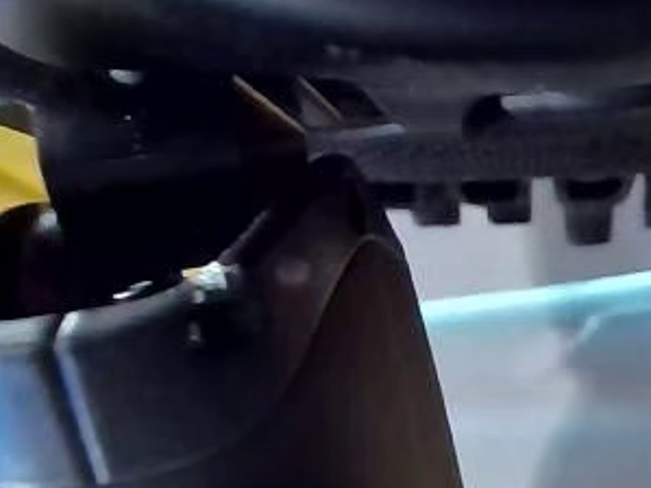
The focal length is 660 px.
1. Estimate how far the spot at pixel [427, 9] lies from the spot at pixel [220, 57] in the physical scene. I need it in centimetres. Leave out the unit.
2.0
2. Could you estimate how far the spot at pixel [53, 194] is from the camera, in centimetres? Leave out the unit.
7.9
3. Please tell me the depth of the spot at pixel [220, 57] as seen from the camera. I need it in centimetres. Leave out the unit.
6.5
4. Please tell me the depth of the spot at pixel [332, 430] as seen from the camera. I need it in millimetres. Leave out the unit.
62
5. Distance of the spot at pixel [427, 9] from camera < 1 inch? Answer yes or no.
no
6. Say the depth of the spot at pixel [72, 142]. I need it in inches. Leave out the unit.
3.0
